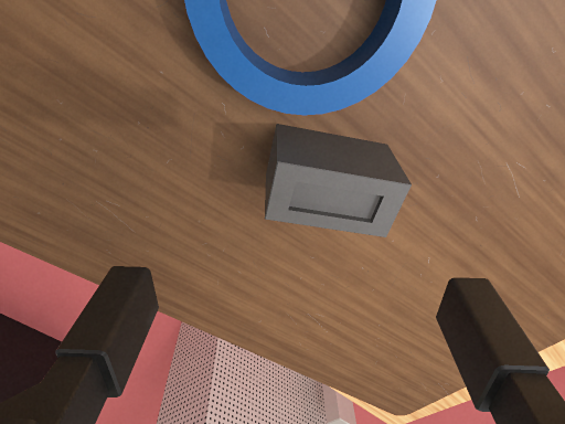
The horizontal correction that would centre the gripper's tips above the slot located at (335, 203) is 0.04 metres.
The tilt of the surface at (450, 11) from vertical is 90°.
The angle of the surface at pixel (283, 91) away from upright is 90°.
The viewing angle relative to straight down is 36°.
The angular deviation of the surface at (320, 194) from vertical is 90°.
